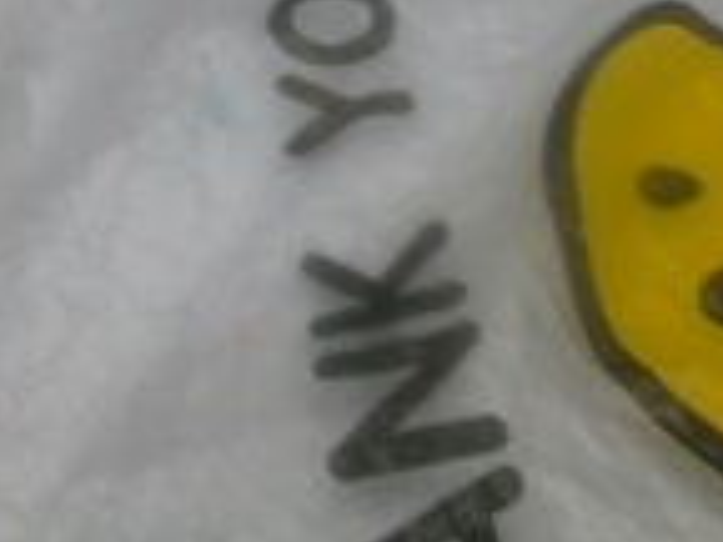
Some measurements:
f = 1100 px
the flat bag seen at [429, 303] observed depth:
19.6 cm
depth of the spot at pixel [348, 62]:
23.4 cm
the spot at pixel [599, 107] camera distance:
21.6 cm
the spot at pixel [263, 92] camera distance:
22.9 cm
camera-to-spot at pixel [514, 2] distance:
24.6 cm
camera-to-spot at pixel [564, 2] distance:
24.6 cm
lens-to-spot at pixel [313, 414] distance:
18.3 cm
